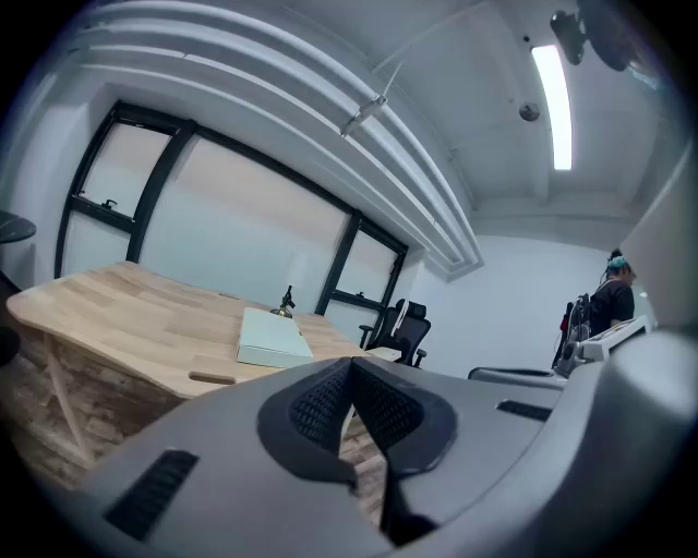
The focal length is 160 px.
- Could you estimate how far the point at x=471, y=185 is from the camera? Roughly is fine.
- Maybe 2.1 m.
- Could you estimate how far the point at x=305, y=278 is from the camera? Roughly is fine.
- Maybe 1.5 m.
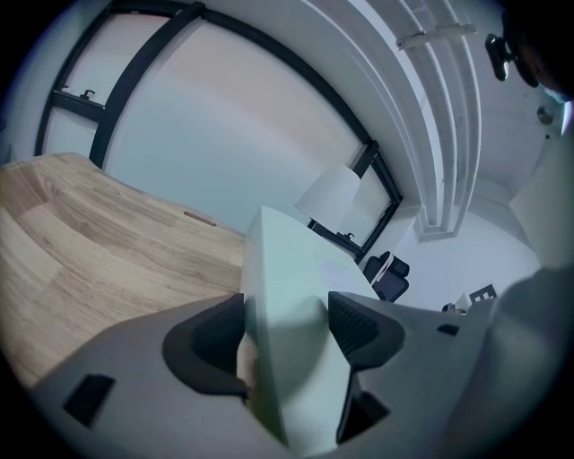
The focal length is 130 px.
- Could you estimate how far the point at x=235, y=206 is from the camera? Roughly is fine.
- Maybe 0.8 m.
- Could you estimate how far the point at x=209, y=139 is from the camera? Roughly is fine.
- Maybe 0.6 m.
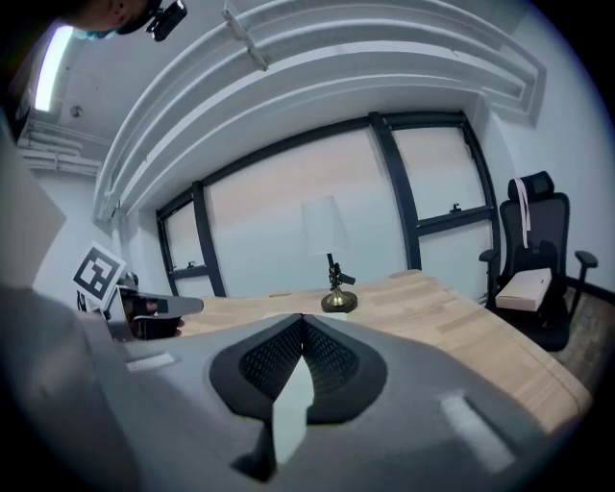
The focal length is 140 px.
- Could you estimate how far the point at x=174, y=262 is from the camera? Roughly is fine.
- Maybe 1.5 m.
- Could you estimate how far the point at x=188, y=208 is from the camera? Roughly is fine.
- Maybe 1.3 m.
